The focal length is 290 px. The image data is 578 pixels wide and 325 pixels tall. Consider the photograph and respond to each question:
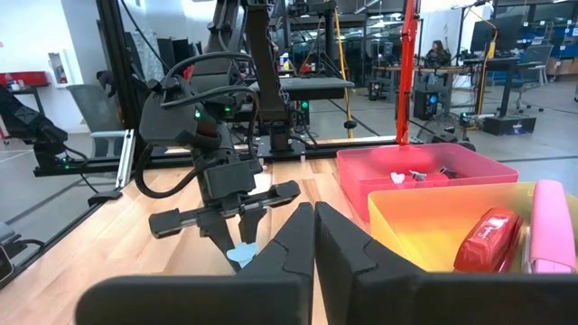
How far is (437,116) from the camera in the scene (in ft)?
12.29

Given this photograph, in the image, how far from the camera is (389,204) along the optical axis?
416mm

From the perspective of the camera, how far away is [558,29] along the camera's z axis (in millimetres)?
4923

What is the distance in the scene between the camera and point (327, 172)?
0.67 metres

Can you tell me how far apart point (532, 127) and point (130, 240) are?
4595 millimetres

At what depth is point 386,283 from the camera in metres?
0.05

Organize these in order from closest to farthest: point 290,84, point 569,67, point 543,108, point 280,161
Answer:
point 280,161
point 290,84
point 543,108
point 569,67

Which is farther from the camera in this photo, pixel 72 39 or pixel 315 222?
pixel 72 39

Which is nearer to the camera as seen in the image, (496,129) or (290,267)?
(290,267)

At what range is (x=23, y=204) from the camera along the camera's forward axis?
7.678ft

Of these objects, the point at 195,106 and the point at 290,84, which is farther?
the point at 290,84

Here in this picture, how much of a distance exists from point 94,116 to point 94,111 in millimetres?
38

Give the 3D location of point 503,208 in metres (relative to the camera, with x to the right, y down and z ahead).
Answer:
(0.310, 0.063, 0.414)

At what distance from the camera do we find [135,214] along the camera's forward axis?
0.53m

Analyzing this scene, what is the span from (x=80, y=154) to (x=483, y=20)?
427.7cm

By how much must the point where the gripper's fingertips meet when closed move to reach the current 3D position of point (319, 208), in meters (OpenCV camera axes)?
(0.000, -0.004, -0.011)

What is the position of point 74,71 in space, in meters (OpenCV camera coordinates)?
(-2.864, -1.249, 3.909)

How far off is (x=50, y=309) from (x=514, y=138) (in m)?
4.38

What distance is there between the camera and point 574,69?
5575 millimetres

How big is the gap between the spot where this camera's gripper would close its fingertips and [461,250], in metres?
0.26

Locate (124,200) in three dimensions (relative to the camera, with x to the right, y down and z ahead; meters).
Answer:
(-0.326, 0.074, 0.583)

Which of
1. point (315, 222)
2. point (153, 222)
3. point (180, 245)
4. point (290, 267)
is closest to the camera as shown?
point (290, 267)

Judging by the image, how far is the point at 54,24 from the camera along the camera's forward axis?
3716 millimetres

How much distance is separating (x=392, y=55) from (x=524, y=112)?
225.4 cm

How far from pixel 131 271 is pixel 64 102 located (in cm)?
433.0

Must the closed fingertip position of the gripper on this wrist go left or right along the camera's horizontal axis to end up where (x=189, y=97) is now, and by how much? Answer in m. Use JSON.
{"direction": "left", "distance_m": 0.114}

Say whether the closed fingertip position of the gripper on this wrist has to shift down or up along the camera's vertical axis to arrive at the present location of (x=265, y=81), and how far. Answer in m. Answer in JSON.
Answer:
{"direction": "up", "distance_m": 0.201}
